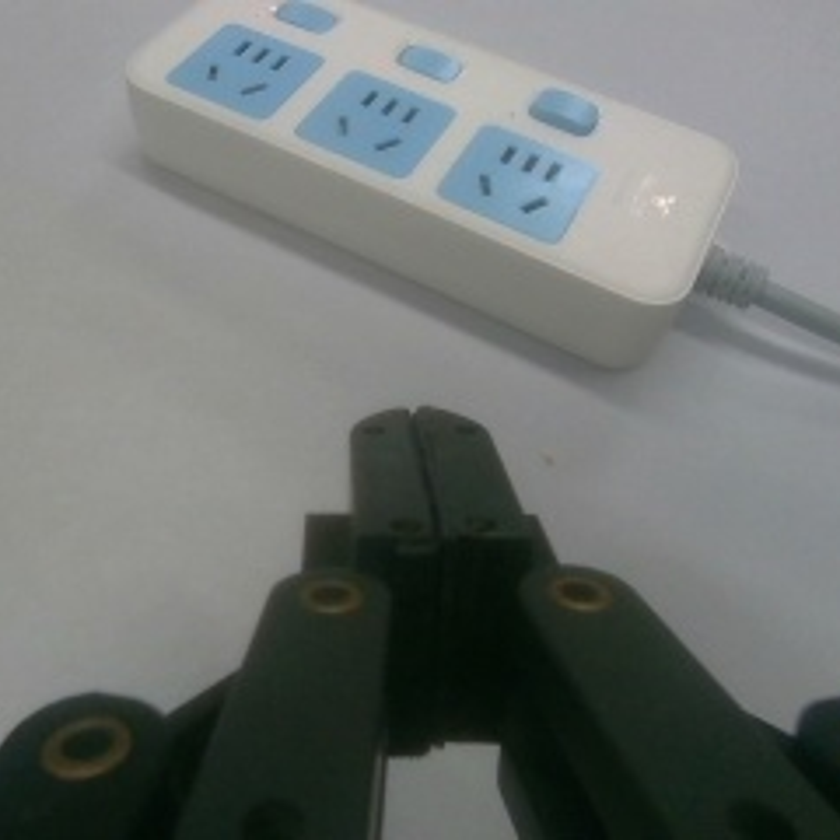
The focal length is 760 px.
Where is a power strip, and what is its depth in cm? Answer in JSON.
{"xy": [474, 169], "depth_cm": 19.9}
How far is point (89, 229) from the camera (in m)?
0.22
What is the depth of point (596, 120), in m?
0.21
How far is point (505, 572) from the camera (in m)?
0.08
